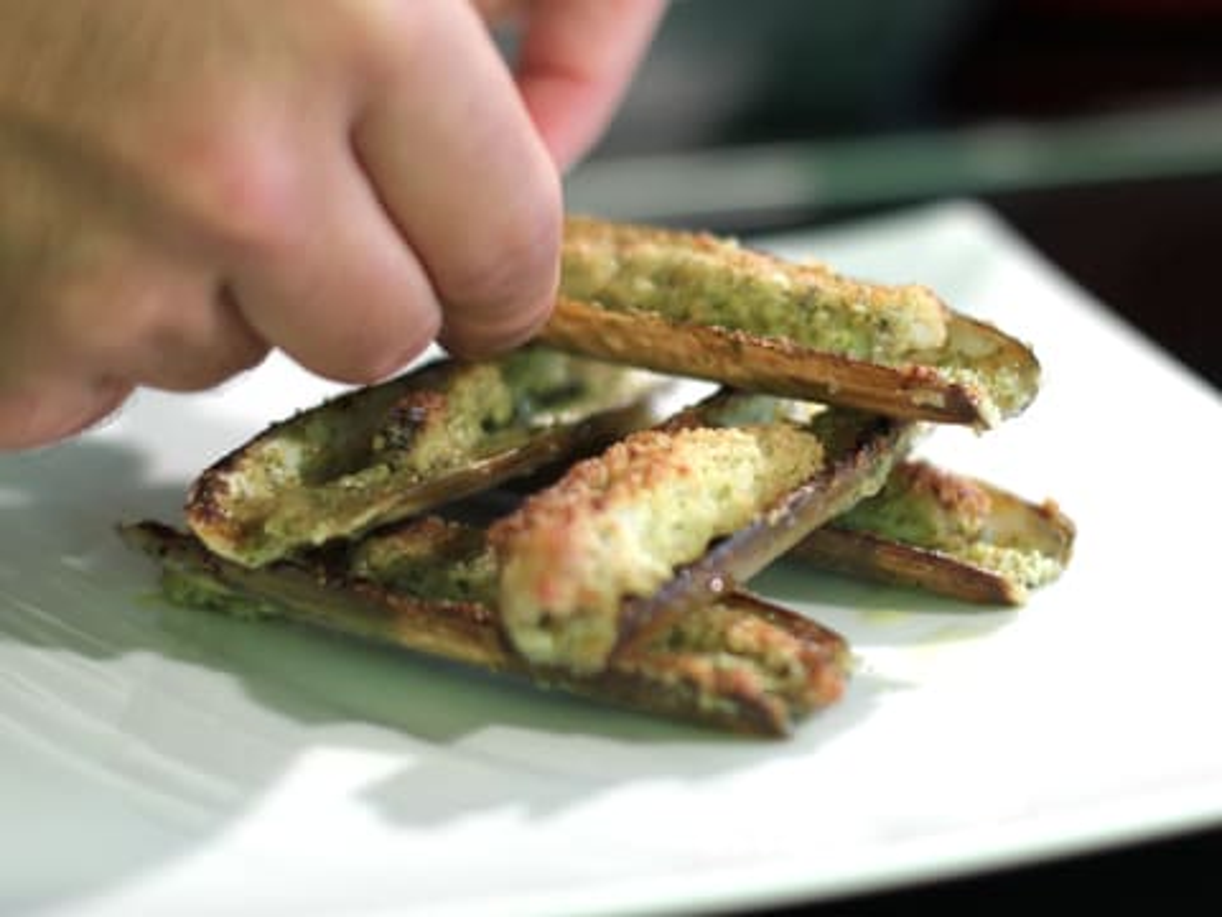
Q: depth from camera for the surface at 579,110
Reply in plain English.
A: About 558 millimeters.
Q: What depth would a depth sensor at the camera report for the stuffed razor clam at 459,625? Reply in plain English.
A: Maybe 413 millimeters.
Q: What's the z-distance of the stack of razor clams from the camera? Reply in plain English.
A: Roughly 410 millimeters.
